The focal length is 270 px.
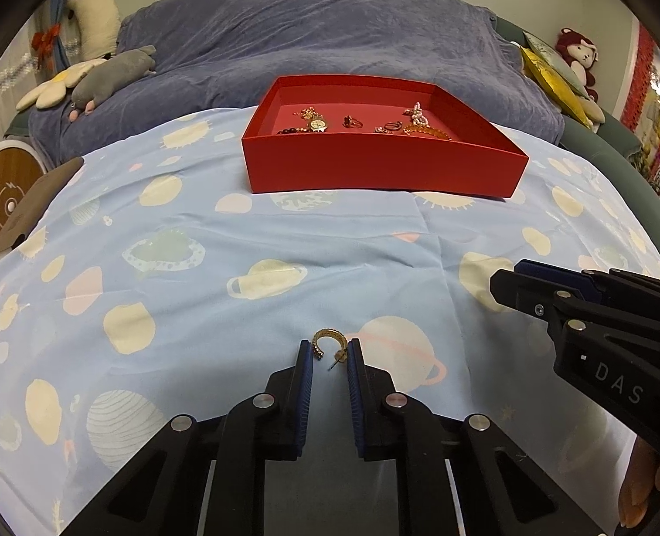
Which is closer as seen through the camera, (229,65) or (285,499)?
(285,499)

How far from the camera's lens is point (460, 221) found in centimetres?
19.1

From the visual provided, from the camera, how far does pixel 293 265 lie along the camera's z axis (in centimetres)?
15.7

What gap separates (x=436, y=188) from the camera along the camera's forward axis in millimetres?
207

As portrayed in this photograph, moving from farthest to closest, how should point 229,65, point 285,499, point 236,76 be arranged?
point 229,65
point 236,76
point 285,499

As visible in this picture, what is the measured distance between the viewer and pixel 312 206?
193mm

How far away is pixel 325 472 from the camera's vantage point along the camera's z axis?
0.089 meters

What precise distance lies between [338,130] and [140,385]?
0.995 feet

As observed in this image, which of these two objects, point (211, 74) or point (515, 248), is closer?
point (515, 248)

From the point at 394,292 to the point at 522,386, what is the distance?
9.5cm

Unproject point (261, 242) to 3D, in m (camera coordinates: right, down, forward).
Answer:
(-0.043, -0.017, 0.168)

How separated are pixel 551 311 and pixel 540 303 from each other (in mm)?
10

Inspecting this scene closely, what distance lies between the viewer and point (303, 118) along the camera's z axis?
310 mm

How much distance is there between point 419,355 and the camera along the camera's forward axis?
0.125 meters

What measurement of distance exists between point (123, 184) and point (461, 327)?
0.332m

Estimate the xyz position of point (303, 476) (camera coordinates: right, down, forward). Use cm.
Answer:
(-1.2, 8.7, 8.8)

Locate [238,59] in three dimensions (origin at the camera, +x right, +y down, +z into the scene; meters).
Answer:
(-0.341, -0.786, 0.744)

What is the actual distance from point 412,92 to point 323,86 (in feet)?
0.440

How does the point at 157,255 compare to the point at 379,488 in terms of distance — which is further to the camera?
the point at 157,255

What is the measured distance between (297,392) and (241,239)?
0.116 m

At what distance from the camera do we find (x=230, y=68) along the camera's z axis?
0.646 meters

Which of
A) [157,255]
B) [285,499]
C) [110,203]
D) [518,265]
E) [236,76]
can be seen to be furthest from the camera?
[236,76]

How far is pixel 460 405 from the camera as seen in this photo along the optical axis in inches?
4.23
